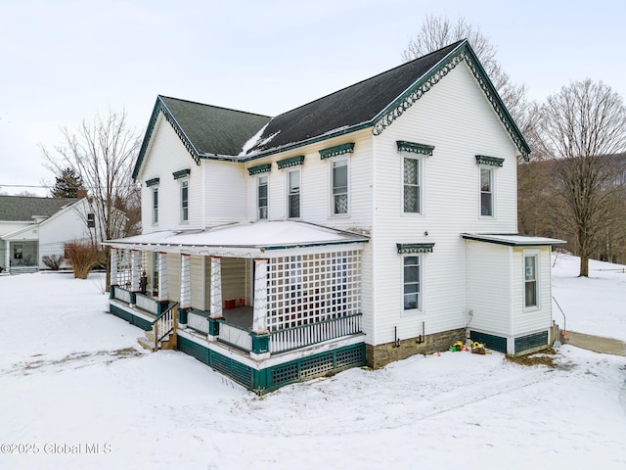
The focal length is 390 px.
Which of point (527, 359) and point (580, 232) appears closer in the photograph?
point (527, 359)

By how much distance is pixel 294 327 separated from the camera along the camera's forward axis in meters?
9.81

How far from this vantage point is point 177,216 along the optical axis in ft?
55.9

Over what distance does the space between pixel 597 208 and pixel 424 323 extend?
2463 cm

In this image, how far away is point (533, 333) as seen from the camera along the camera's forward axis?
479 inches

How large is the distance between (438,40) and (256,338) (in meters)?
26.9

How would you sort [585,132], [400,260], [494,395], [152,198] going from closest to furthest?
[494,395], [400,260], [152,198], [585,132]

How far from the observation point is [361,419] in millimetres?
7605

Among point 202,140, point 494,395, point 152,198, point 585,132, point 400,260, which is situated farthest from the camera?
point 585,132

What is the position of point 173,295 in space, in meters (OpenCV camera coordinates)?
(-5.89, 2.54, 16.61)

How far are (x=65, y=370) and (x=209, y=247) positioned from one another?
4.91 meters

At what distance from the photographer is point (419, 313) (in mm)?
11633

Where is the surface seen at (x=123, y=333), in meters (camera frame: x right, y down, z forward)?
(-7.02, 3.65, 14.59)

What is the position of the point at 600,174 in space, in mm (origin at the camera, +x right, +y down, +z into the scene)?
(21171, -4436, 29000)

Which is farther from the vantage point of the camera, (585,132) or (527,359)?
(585,132)

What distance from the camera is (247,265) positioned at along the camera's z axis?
1525 cm

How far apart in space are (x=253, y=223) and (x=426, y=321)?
22.6ft

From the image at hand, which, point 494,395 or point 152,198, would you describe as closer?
point 494,395

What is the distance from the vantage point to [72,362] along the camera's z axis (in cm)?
1109

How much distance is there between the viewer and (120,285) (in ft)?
62.2

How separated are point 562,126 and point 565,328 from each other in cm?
2094

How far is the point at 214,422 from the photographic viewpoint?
296 inches

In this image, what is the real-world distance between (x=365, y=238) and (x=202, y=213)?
715 centimetres
